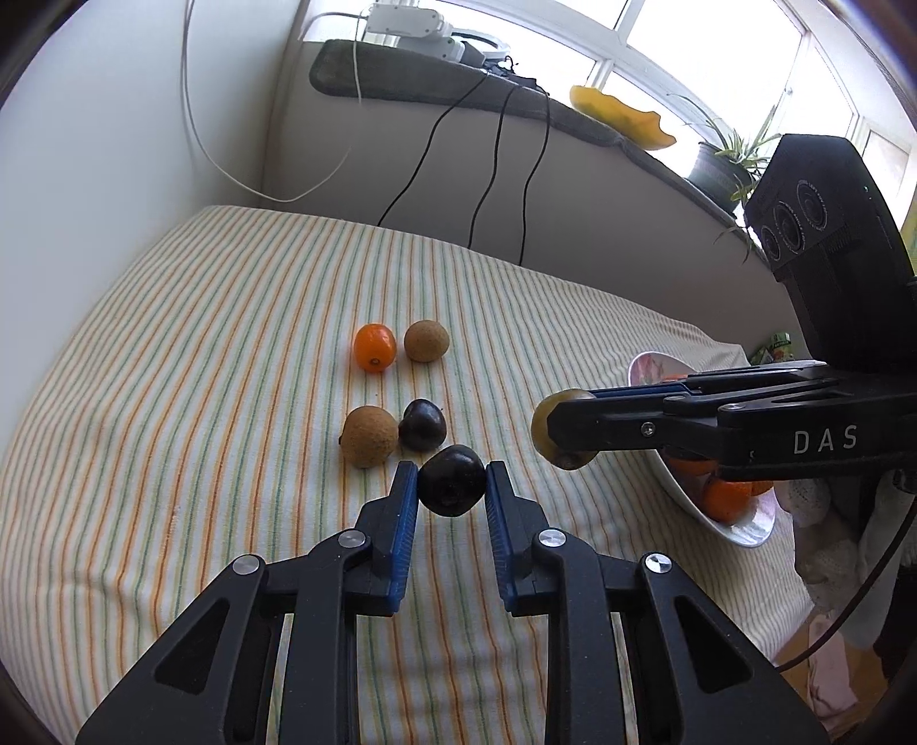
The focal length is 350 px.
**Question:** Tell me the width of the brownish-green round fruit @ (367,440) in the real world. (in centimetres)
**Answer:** about 2.3 centimetres

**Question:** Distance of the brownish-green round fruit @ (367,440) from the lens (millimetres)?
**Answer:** about 141 millimetres

